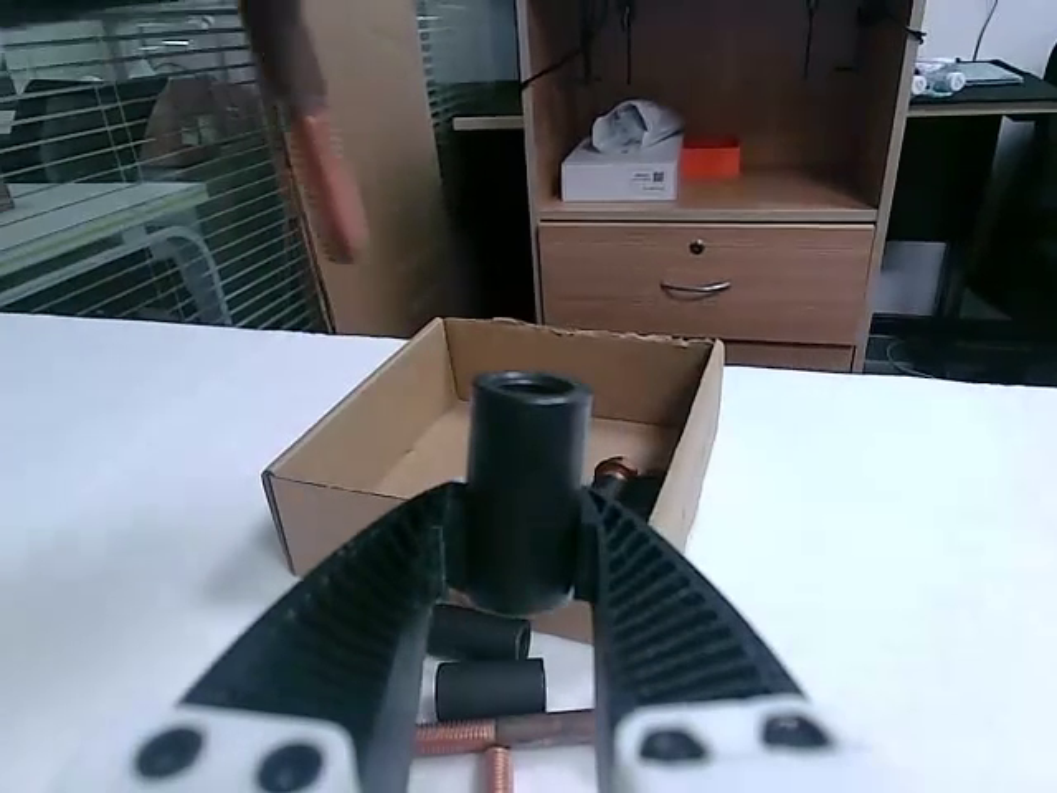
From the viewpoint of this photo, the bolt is two hundred twenty-seven millimetres away.
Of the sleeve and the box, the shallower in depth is the sleeve.
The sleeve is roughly nineteen millimetres across.
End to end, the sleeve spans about forty millimetres.
